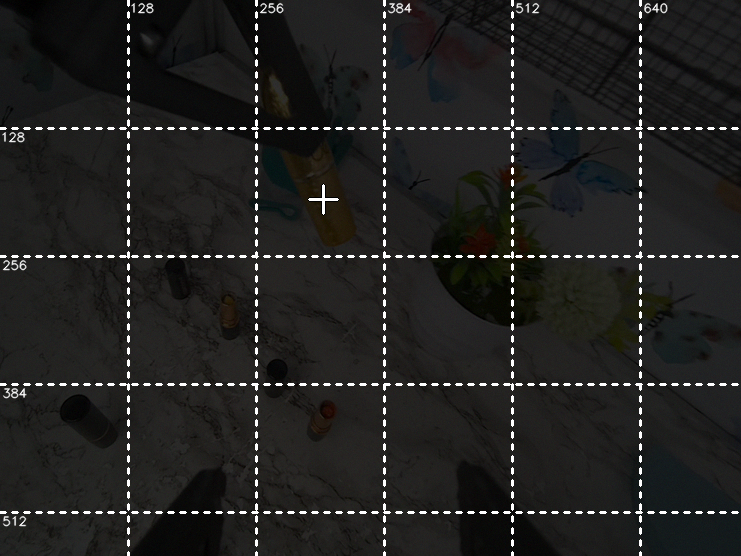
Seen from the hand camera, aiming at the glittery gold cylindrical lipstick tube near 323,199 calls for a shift up.
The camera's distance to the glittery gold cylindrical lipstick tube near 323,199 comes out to 159 mm.
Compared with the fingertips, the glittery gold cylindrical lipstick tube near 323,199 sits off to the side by 4 mm to the left.
